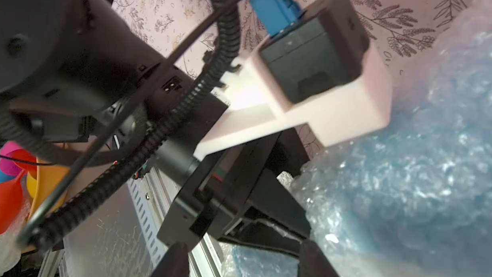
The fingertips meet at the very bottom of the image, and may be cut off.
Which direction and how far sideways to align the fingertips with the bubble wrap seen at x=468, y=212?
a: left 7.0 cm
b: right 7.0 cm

b

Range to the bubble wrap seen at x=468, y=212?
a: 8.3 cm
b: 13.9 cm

a

